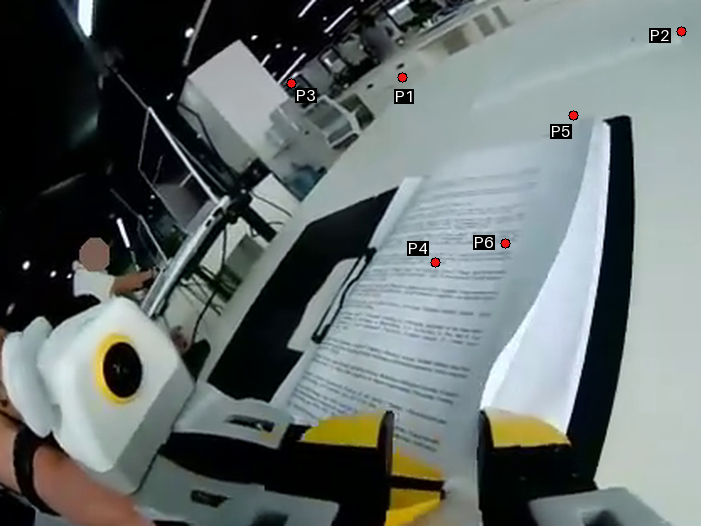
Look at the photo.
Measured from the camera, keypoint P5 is 10 in away.
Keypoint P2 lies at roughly 8 in from the camera.
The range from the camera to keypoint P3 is 192 in.
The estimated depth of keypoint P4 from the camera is 9 in.
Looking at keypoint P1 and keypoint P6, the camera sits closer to keypoint P6.
